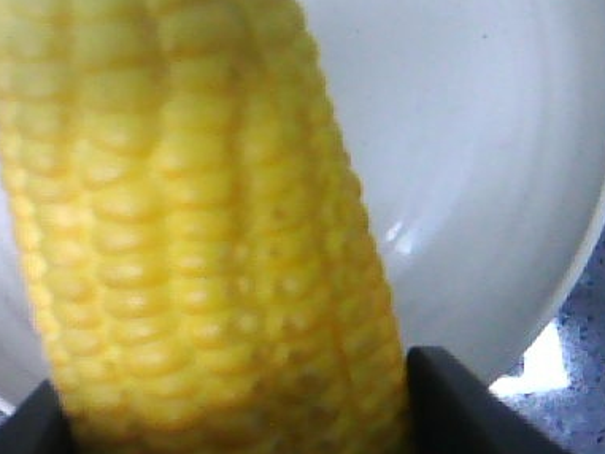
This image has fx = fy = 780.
What distance separates the white plate at (x=477, y=69) from the camera in meters?
0.210 m
Can you tell me which is farther away, the point at (x=191, y=97) or the point at (x=594, y=50)?
the point at (x=594, y=50)
What depth does the camera see the point at (x=300, y=132) at in meters?
0.087 m
Would the point at (x=153, y=300) be more than 0.2 m from the camera in this shot? Yes or no?
no
From the camera's viewpoint, is the point at (x=383, y=167) closer in than the point at (x=329, y=113)? Yes or no?
no
How far does the point at (x=383, y=167) sit from the white plate at (x=477, y=69) in meters?
0.035 m
Looking at this photo, what's the depth of the point at (x=137, y=296) in meters?
0.085 m
